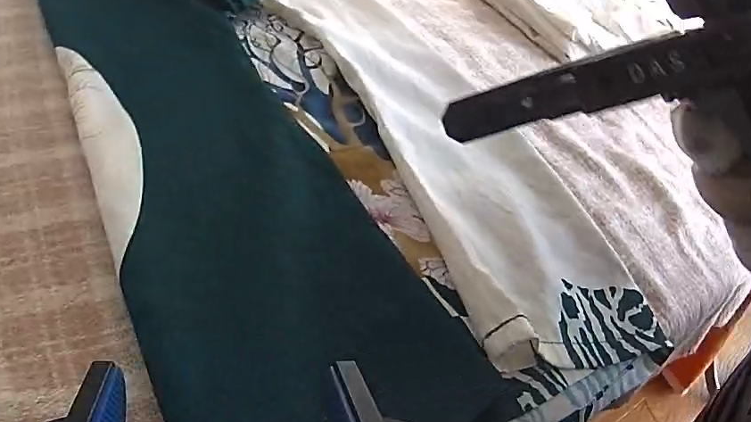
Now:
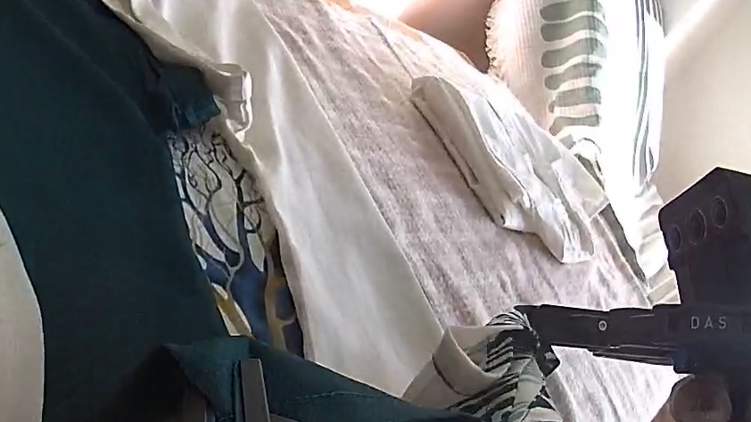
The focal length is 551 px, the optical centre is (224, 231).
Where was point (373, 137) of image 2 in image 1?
[423, 9]
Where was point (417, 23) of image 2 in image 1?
out of view
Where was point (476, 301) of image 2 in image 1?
hidden
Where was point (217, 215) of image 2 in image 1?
[280, 60]
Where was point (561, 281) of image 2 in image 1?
[646, 110]
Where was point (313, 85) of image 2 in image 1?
out of view
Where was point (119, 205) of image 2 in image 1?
[193, 60]
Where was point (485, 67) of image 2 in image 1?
out of view
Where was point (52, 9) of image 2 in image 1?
out of view
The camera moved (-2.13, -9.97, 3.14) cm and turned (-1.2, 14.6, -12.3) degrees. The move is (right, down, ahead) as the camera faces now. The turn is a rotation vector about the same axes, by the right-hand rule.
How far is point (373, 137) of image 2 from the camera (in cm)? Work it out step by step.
Match in image 1: (423, 9)
Lens distortion: too large to triangulate
Depth by eye ~ 43.5 cm
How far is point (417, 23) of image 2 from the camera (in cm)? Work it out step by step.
Match in image 1: out of view, so can't triangulate
Depth by eye ~ 92.1 cm
